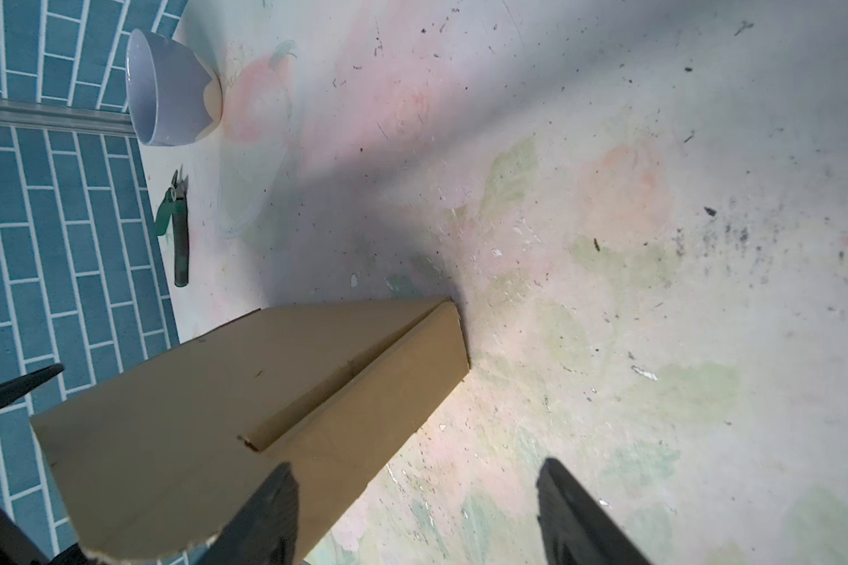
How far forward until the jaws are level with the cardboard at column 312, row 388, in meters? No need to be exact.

0.08 meters

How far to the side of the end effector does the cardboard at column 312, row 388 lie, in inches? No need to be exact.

2 inches to the left

